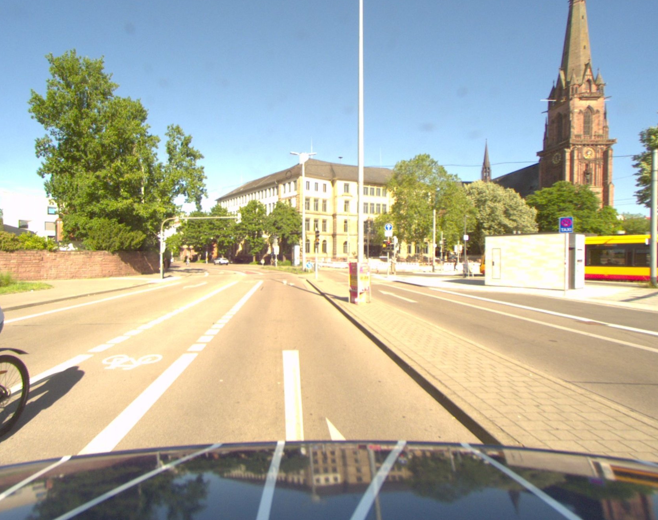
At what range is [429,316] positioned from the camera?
34.5 feet

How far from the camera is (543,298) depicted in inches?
627

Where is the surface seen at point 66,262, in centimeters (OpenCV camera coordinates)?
(-2002, 20, 2474)

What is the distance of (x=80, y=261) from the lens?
25.7 m

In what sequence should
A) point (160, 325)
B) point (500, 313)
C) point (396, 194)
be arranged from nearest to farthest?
point (160, 325) < point (500, 313) < point (396, 194)

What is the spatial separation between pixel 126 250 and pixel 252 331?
28378mm

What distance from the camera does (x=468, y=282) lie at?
2485cm

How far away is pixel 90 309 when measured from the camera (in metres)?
11.8

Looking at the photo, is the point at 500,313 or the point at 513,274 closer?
the point at 500,313

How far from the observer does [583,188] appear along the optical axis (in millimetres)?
84525

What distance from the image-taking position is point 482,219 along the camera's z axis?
7323cm

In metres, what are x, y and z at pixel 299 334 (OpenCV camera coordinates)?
(-0.70, 1.65, 7.86)

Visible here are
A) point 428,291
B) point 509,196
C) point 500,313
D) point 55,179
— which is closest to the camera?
point 500,313

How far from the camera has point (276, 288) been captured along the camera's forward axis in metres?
19.7

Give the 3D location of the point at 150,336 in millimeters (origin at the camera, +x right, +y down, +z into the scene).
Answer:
(-4084, 1745, 7626)

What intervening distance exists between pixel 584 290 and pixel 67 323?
76.3ft

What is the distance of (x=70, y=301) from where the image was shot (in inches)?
549

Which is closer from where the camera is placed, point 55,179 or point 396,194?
point 55,179

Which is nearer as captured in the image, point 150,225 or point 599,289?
point 599,289

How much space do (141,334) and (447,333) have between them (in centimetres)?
688

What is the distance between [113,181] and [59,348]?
1105 inches

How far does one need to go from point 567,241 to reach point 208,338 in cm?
1808

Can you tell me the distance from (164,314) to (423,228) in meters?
64.8
